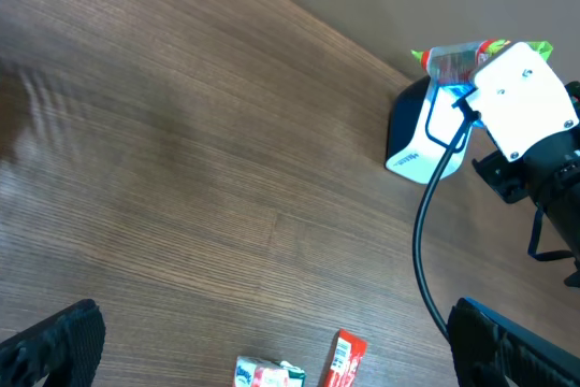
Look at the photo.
If you want to line up with the white barcode label near column 343, row 353, is it a left or a right move?
Right
What is the up/down distance the TCP must travel in the tool frame to align with the white barcode label near column 343, row 353?
Down: 9.4 in
Looking down the gripper's axis, how far ahead of the tips is the white barcode label near column 343, row 353?
Approximately 7.3 in
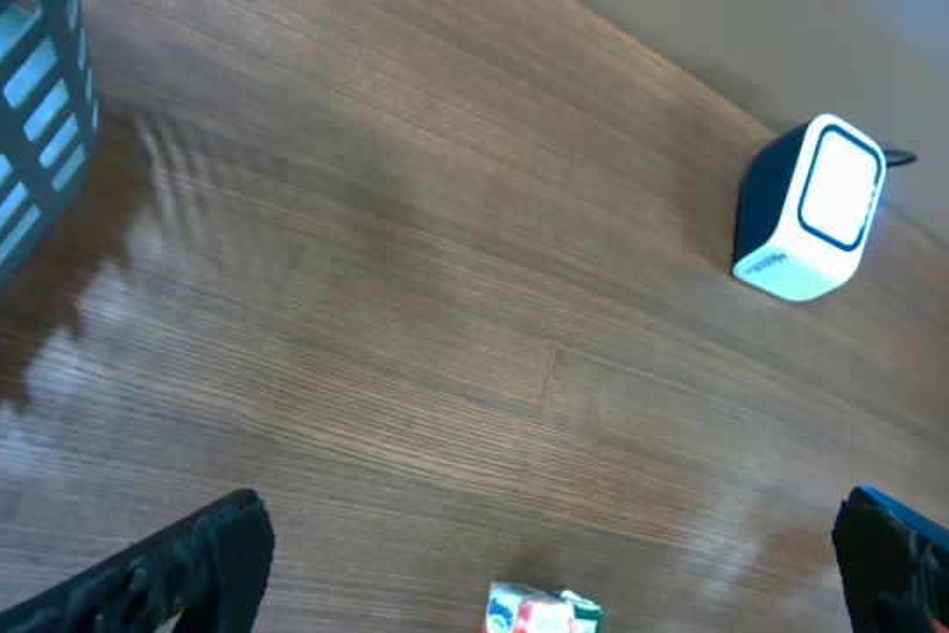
If you want to line up with the slatted basket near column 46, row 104, is it a left or a right move?
Left
What is the up/down distance the TCP must travel in the tool frame to align with the slatted basket?
Up: 2.1 in
Looking down the gripper's axis, how far ahead of the tips is the slatted basket?
Approximately 5.2 in
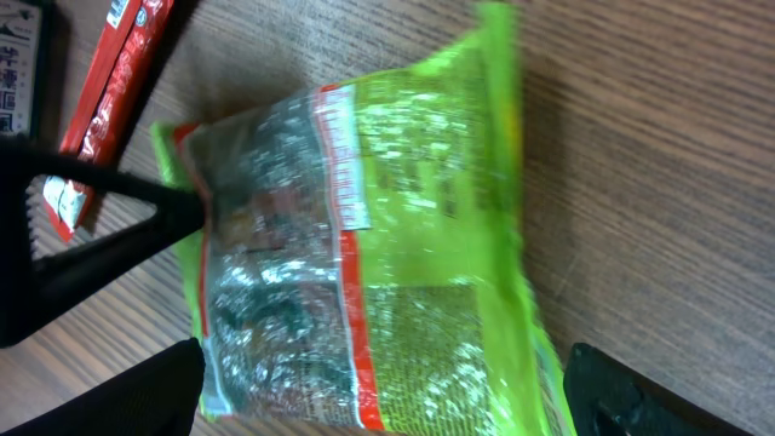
If you want to line up with the white label near column 19, row 102, is it a left or a right move?
Left
What is the up/down distance the TCP must travel in the tool frame to align with the red packet?
Up: 3.0 in
Looking down the gripper's axis, how far ahead of the tips is the red packet?
Approximately 4.7 in
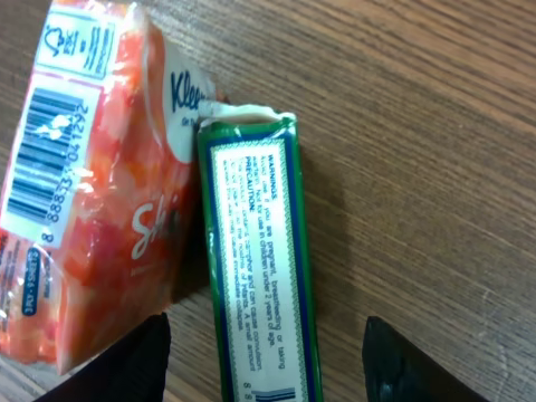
If you want to line up with the orange tissue pack, is it a left or a right move?
Left
What is the up/down distance the TCP must travel in the tool frame to align with the orange tissue pack?
Up: 1.7 in
